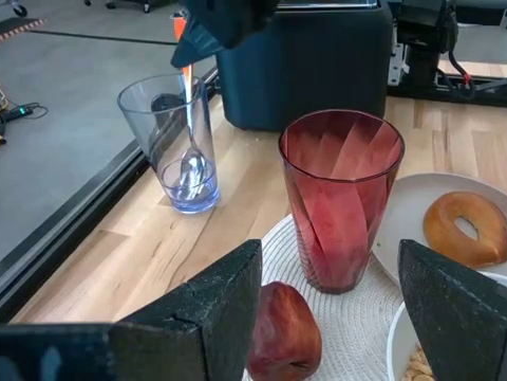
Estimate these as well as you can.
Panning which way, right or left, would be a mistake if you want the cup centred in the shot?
left
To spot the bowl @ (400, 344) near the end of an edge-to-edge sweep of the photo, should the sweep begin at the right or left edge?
left
